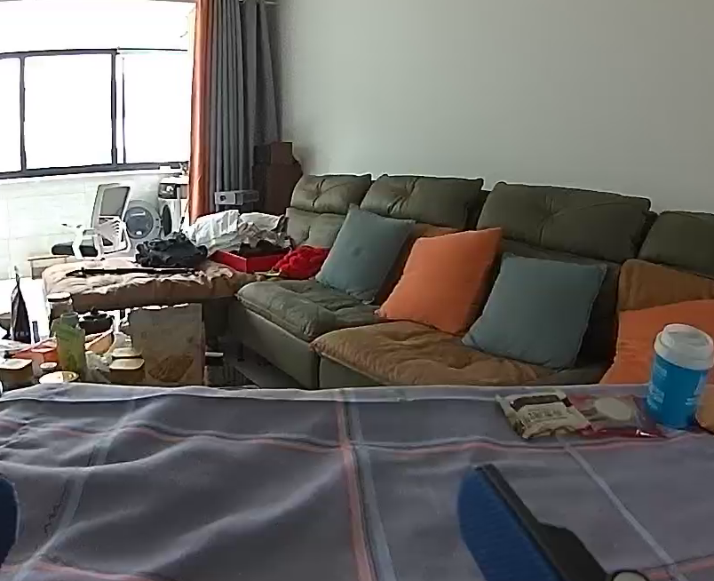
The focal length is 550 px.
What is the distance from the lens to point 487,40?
2244mm

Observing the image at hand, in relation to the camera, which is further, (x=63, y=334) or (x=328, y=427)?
(x=63, y=334)

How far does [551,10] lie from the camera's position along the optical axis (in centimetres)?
192.1

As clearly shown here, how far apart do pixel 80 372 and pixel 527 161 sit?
1844 mm

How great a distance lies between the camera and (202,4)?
3.408 m

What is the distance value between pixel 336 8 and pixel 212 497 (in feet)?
11.367

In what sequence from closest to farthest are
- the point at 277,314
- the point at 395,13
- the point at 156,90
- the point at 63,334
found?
the point at 63,334, the point at 277,314, the point at 395,13, the point at 156,90

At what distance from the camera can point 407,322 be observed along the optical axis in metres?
1.915

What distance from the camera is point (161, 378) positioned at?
1.083m

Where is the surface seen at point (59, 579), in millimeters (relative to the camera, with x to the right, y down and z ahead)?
(-125, 129, 190)

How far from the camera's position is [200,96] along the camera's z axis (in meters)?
3.535

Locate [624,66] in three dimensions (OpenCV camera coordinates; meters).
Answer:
(1.008, -0.798, 1.698)

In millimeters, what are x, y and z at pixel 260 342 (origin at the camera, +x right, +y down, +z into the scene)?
(-390, 211, 2199)

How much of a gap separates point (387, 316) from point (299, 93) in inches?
87.52

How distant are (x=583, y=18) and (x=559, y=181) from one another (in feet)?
2.166

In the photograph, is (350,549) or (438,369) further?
(438,369)

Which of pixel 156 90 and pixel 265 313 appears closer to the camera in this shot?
pixel 265 313

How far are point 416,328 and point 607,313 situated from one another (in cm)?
64.8

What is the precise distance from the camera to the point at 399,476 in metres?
0.326

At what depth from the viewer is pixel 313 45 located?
3439mm

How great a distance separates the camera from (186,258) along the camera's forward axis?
2.740 meters

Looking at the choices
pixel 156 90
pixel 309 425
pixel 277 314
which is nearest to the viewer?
pixel 309 425

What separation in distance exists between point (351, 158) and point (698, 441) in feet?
9.799
